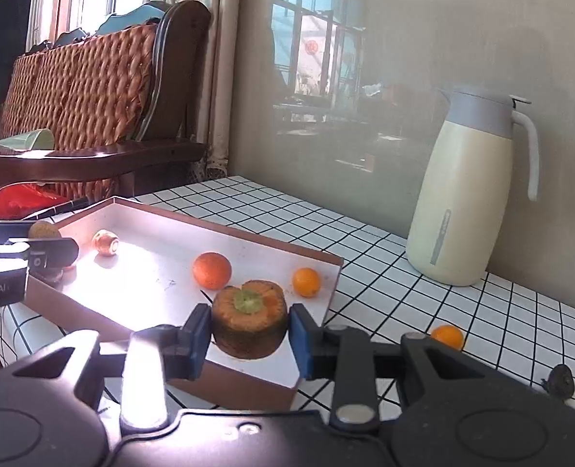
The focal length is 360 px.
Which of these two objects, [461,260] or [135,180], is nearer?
[461,260]

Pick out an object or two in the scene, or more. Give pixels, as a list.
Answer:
- dark fruit [562,380]

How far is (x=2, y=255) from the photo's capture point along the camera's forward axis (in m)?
0.139

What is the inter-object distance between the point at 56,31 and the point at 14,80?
14.84 inches

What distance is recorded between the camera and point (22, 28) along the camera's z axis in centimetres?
151.1

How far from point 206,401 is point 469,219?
387mm

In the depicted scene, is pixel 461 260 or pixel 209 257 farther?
pixel 461 260

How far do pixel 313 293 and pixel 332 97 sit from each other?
43.3 centimetres

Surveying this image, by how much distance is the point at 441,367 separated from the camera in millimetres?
80

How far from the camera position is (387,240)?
1.965 ft

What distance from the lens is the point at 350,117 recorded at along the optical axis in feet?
2.166

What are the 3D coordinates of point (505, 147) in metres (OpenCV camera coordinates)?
(0.293, -0.112, 0.408)

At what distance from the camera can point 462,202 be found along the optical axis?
0.439 m

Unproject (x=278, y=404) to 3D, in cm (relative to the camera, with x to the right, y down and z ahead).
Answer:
(-0.4, 12.0, 23.3)

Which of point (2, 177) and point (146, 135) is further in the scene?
point (146, 135)

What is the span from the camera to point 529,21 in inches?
16.11

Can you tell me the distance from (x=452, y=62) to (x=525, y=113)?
0.489 feet

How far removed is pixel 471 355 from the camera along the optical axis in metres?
0.346
